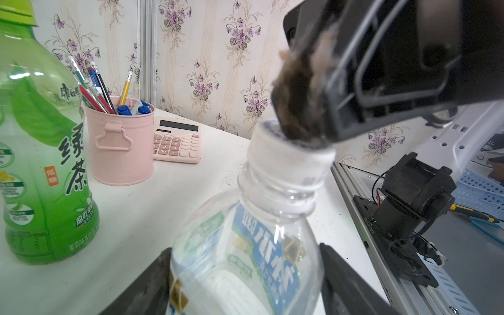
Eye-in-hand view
1. Which of the green bottle at (46, 153) or the pink calculator at (177, 142) would a ball rolled straight from the camera at constant speed hit first, if aimed at each in turn? Format: JSON
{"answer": "the green bottle"}
2. If the arm drove the camera straight at either of the green bottle at (46, 153) or the pink calculator at (177, 142) at the same speed, which would leave less time to stop before impact? Format: JSON
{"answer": "the green bottle"}
